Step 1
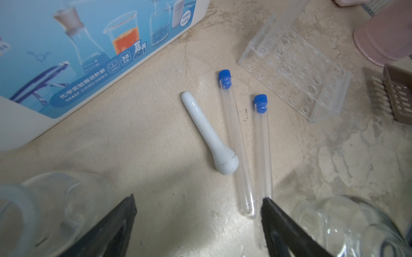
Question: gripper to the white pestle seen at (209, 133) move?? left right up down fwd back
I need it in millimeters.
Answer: right 14, up 8, forward 76

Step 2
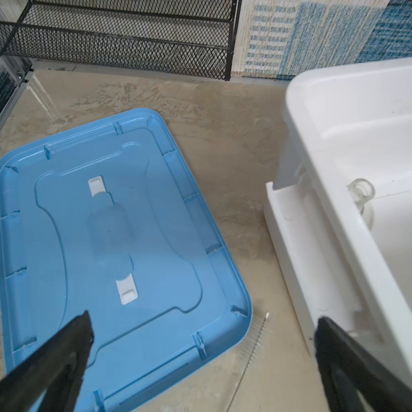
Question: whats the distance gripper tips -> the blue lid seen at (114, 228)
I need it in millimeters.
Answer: 227

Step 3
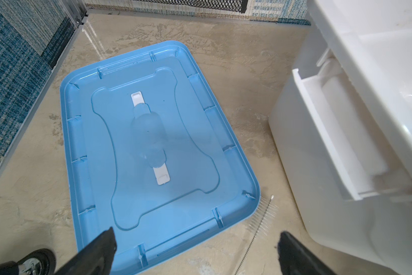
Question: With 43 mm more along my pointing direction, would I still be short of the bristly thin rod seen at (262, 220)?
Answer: yes

